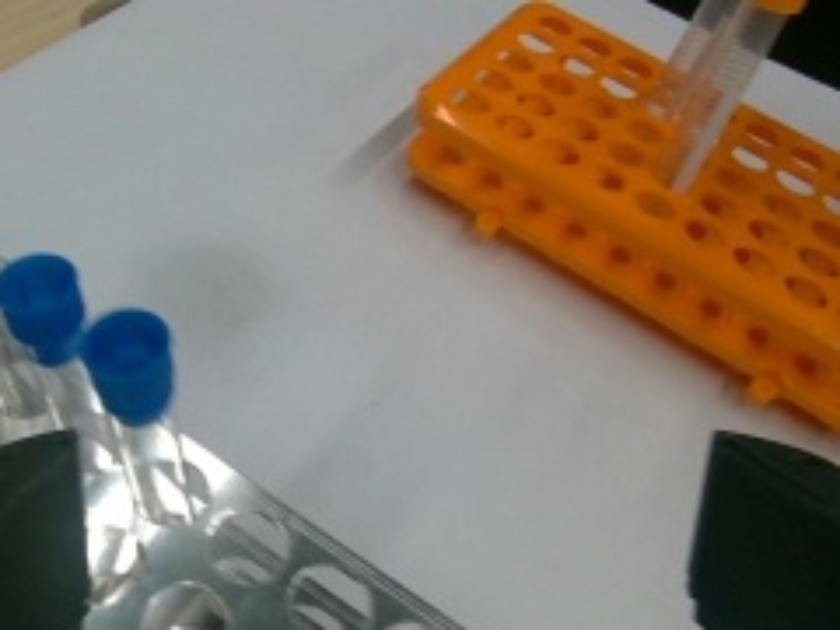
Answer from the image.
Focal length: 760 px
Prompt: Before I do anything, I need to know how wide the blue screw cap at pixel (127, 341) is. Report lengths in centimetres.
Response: ~1.5 cm

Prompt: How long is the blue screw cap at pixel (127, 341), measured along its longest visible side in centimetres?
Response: ~2.2 cm

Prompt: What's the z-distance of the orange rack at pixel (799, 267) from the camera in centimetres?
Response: ~30.3 cm

